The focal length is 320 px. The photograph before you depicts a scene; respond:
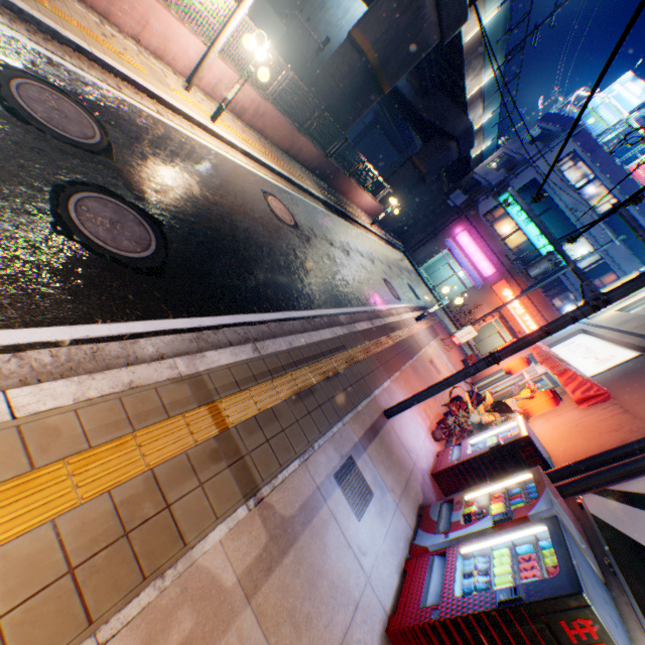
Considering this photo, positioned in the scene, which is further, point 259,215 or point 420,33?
point 420,33

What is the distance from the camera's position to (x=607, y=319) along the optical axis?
13328 mm

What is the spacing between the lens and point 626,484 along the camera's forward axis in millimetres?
4504

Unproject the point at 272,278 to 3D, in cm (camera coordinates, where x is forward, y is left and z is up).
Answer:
(679, 105, 92)

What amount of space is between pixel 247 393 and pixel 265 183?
8.02 metres

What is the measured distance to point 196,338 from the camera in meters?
4.16

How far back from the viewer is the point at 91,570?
6.77 ft

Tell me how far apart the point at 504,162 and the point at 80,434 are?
3537cm

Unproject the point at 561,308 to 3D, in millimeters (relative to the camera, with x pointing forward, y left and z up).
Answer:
(26500, -19668, 1118)

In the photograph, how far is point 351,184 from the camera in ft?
61.1

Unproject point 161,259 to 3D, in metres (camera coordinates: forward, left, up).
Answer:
(4.52, 2.25, 0.88)

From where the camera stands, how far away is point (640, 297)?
13.7 meters

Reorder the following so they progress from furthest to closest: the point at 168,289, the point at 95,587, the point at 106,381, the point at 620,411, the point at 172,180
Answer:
1. the point at 620,411
2. the point at 172,180
3. the point at 168,289
4. the point at 106,381
5. the point at 95,587

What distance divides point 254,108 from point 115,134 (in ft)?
23.0

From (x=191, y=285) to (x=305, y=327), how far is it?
2591 millimetres

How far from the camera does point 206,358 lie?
151 inches

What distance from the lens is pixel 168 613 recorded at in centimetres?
224

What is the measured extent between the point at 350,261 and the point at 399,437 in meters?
7.77

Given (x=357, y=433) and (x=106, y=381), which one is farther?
(x=357, y=433)

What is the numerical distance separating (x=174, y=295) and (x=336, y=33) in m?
26.8

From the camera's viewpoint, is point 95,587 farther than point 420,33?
No

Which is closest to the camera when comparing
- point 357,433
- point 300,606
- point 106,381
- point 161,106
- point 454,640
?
point 106,381

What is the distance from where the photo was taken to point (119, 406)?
2.77 meters
